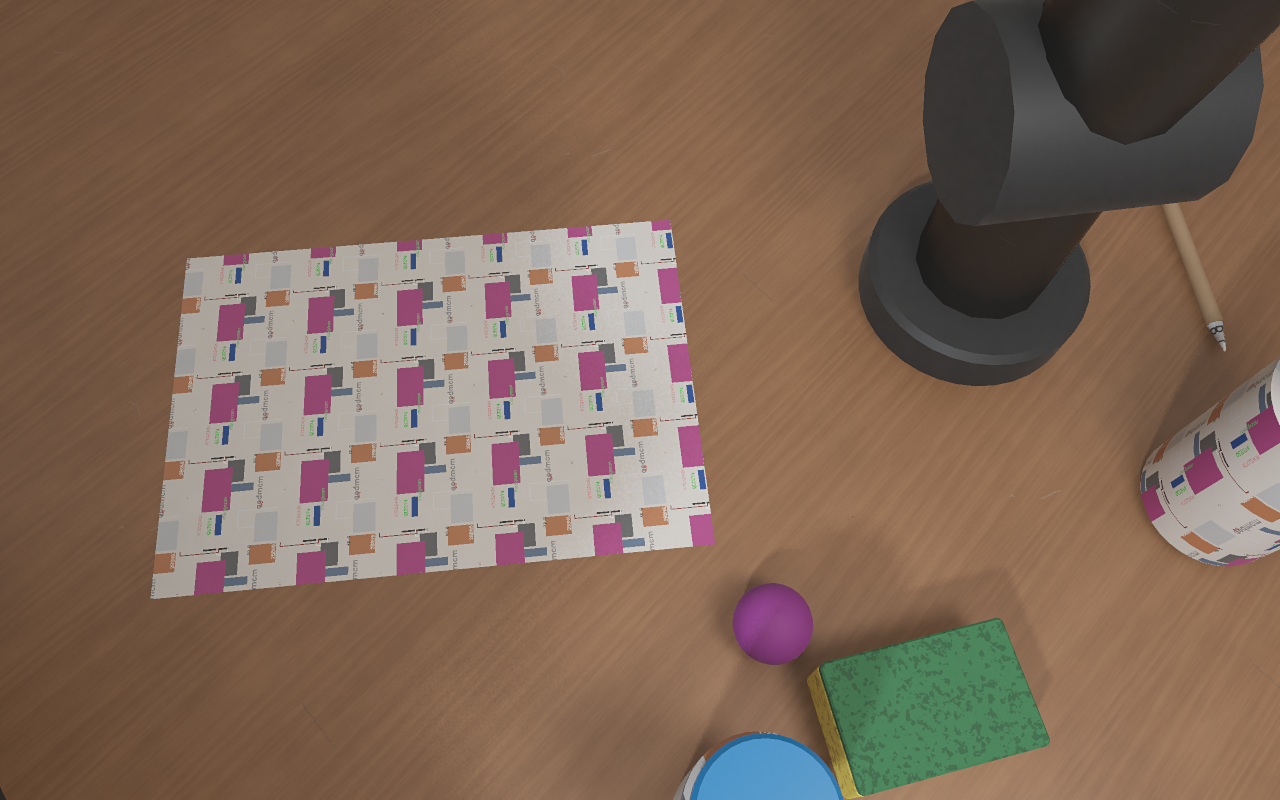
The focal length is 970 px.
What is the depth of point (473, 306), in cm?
57.9
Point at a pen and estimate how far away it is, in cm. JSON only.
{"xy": [1195, 271], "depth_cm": 58.4}
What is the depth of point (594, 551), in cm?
51.8
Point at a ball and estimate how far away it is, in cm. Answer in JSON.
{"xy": [772, 623], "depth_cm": 46.4}
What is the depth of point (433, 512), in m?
0.526
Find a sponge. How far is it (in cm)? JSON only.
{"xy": [925, 708], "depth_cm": 44.6}
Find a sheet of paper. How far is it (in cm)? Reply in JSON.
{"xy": [429, 409], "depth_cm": 55.1}
